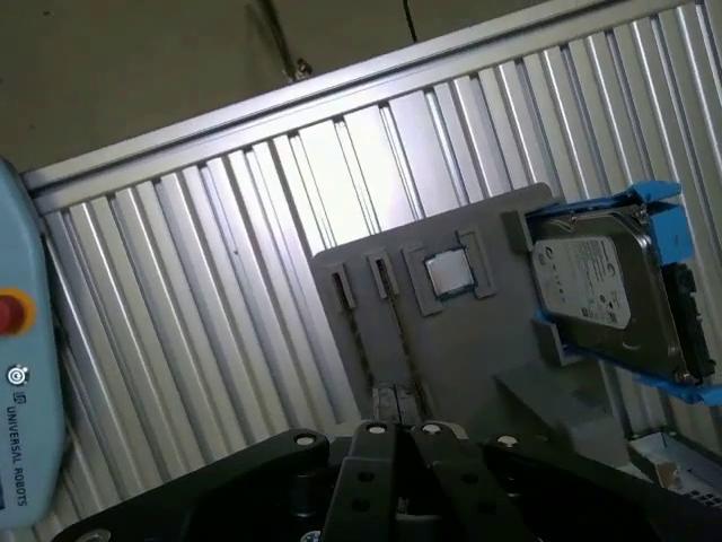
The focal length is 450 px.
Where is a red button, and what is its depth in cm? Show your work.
Position in the image: (11, 307)
Opposite edges: (12, 296), (12, 332)
Size in pixels = 332 - 296 = 36 px
Physical size ~ 2.7 cm
Depth = focal length * physical size / size in pixels = 450 * 2.7 / 36 = 33.8 cm
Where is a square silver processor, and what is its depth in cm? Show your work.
Position in the image: (449, 271)
Opposite edges: (443, 252), (455, 292)
Size in pixels = sqrt((455 - 443)**2 + (292 - 252)**2) = 42 px
Physical size ~ 3.4 cm
Depth = focal length * physical size / size in pixels = 450 * 3.4 / 42 = 36.4 cm
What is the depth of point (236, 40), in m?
1.094
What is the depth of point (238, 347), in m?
0.377
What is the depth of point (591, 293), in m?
0.287
